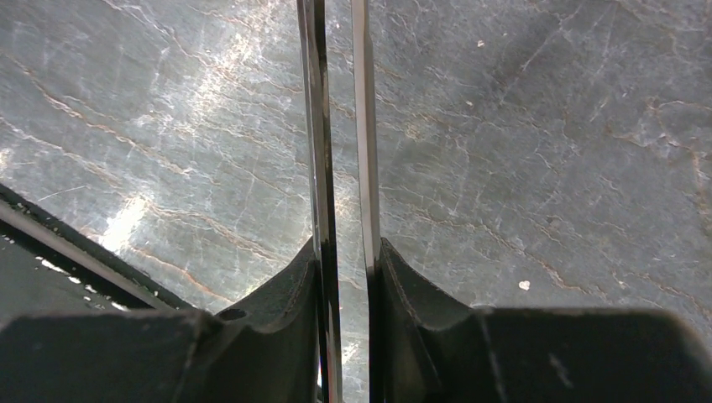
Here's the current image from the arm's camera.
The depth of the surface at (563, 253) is 7.9 inches.
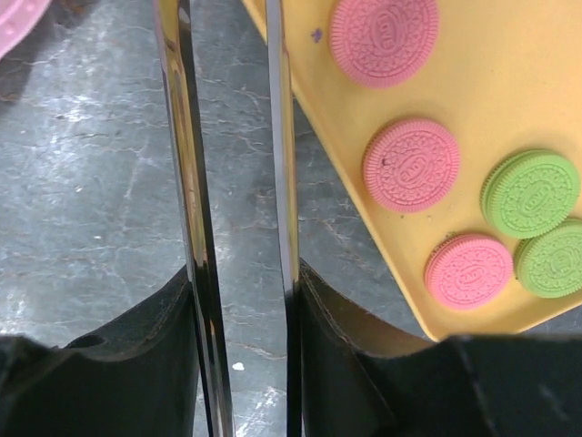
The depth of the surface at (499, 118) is 7.5 inches.
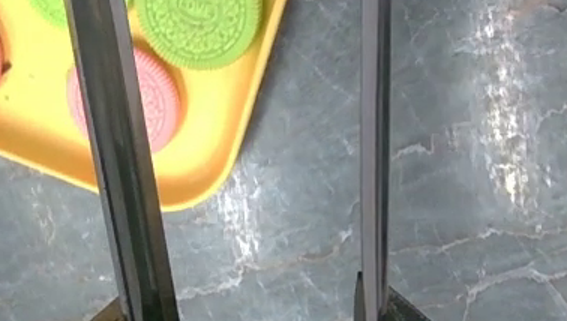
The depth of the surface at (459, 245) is 9.6 inches.
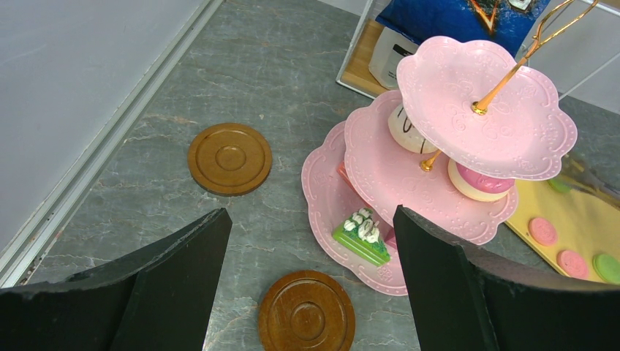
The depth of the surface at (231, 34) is 21.4 inches.
